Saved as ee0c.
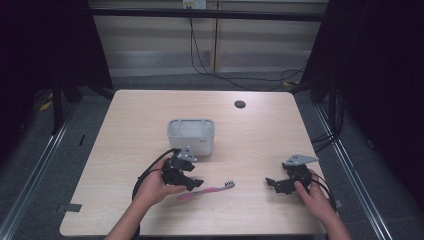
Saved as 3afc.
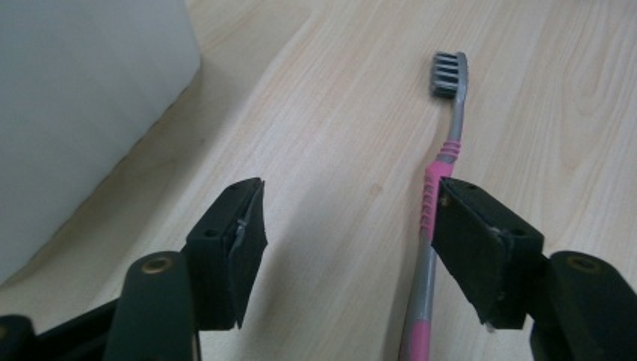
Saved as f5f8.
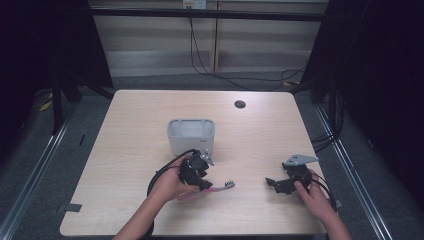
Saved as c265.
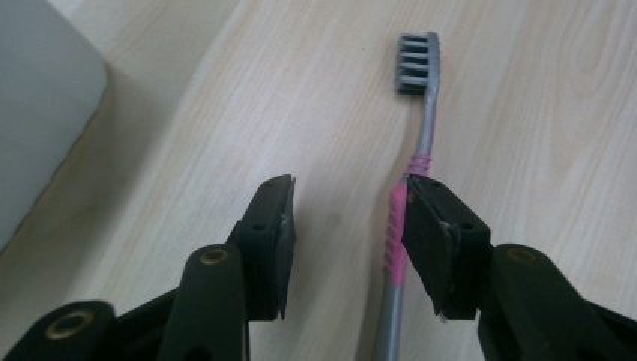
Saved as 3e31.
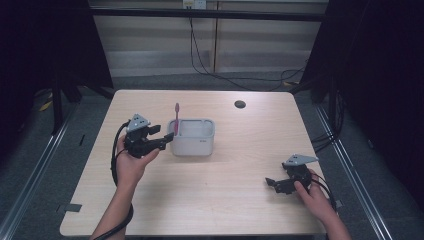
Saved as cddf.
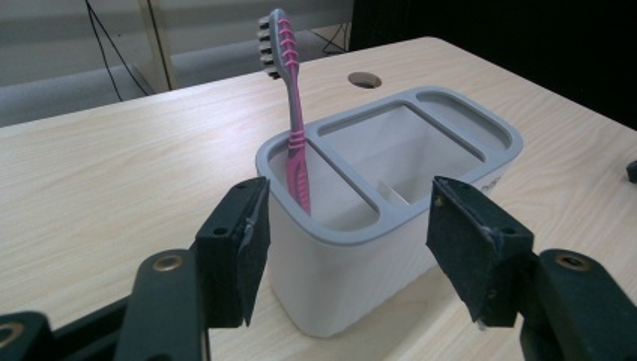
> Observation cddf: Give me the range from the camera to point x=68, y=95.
About 141.0 centimetres.
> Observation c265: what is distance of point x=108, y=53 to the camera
The camera is 13.9 centimetres from point x=108, y=53.
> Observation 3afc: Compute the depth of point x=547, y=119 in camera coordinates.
It's about 17.8 centimetres away.
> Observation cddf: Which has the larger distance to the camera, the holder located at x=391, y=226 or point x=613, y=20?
I think point x=613, y=20.
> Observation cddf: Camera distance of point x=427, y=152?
Somewhere near 22.9 centimetres.
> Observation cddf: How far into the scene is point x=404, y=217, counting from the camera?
It's about 13.8 centimetres away.
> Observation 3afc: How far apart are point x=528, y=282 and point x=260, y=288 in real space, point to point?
The distance is about 9.9 centimetres.
